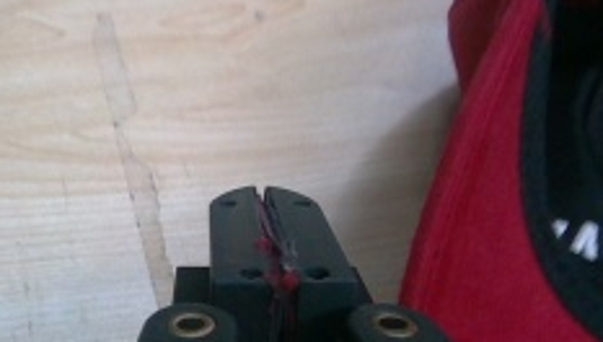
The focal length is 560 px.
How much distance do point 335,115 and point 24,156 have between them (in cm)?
11.1

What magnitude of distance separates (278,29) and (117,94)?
7.2cm

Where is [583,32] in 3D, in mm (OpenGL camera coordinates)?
(111, 55, -252)

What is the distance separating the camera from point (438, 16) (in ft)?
0.84

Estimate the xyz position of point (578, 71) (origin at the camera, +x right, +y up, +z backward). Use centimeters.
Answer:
(10.5, 3.8, -24.1)

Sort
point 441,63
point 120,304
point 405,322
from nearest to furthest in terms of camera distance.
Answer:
point 405,322 → point 120,304 → point 441,63

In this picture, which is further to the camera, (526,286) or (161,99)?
(161,99)

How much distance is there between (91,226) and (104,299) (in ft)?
0.08

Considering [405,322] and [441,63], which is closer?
[405,322]

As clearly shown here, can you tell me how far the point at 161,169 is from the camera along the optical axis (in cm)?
18.6

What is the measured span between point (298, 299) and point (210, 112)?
13.2 centimetres

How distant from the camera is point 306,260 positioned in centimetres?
8.9

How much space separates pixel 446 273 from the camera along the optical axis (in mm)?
154

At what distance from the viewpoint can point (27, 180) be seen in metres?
0.17

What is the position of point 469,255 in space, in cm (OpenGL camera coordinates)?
(4.4, -2.3, -15.8)

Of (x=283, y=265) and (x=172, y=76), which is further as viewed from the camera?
(x=172, y=76)

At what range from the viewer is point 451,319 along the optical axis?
0.15 metres

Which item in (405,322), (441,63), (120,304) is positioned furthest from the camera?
(441,63)

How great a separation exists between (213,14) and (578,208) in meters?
0.15

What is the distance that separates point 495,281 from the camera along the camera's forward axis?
0.16 meters

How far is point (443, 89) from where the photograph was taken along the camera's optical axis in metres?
0.23

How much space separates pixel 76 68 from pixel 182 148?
0.06m

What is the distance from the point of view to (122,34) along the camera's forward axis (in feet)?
0.72
